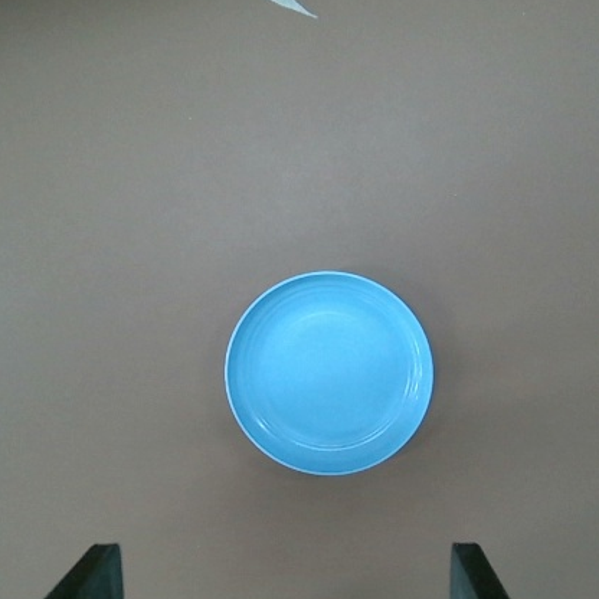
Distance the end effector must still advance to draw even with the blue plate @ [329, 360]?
385 mm in the pointing direction.
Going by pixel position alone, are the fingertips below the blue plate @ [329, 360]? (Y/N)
Y.
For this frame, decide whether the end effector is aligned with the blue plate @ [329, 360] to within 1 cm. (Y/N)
N
